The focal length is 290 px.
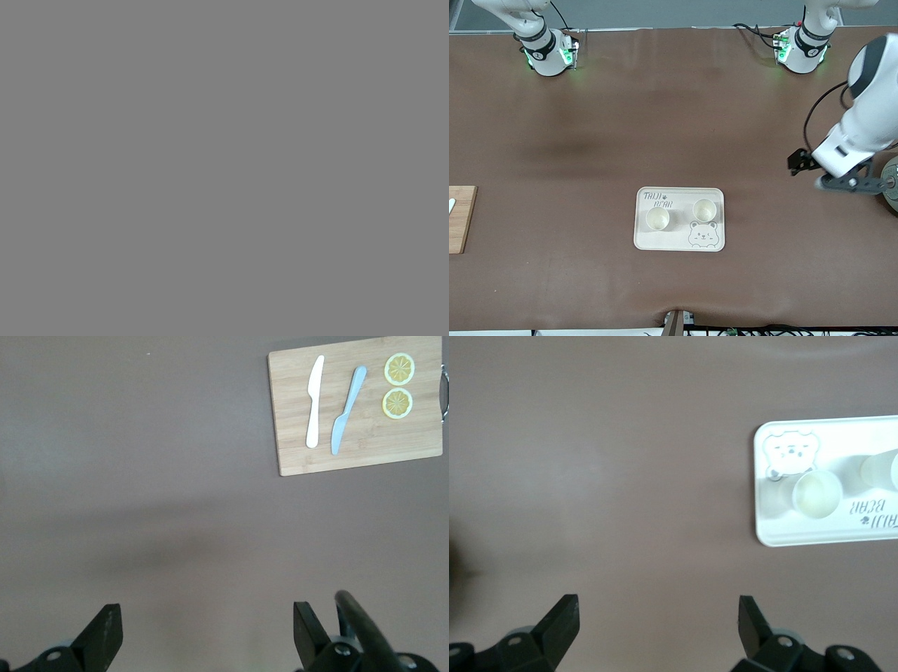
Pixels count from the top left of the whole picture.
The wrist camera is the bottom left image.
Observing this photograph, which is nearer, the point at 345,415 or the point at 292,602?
the point at 345,415

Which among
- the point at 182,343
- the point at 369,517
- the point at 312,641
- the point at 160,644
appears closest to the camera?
the point at 312,641

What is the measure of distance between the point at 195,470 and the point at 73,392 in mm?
284

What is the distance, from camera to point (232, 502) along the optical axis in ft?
1.975

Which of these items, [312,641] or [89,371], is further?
[89,371]

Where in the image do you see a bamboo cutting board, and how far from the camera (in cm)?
(357,402), 56.0 cm

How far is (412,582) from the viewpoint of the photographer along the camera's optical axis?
2.066 feet

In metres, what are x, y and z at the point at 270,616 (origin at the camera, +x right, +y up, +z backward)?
(0.102, -0.249, -0.643)

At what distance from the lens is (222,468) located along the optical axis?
591 millimetres

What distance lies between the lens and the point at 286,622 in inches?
25.41

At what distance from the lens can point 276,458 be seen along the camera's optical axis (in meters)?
0.587

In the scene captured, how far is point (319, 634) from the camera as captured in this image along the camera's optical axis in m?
0.116

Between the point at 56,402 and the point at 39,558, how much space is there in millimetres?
327

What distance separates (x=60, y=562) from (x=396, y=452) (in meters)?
0.737

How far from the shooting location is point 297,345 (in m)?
0.553

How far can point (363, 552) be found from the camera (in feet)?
2.031

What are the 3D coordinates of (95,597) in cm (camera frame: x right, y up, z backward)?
(-28.0, -20.4, -63.6)

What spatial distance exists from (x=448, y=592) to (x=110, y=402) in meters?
0.820
